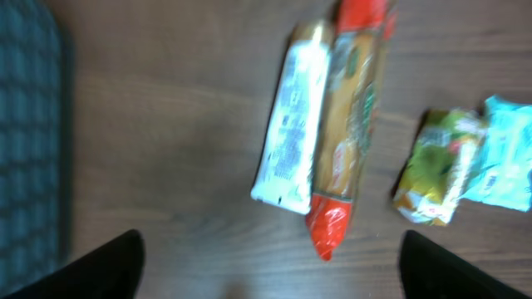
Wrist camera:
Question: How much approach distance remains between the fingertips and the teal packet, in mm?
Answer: About 207 mm.

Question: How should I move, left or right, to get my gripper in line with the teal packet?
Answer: Right.

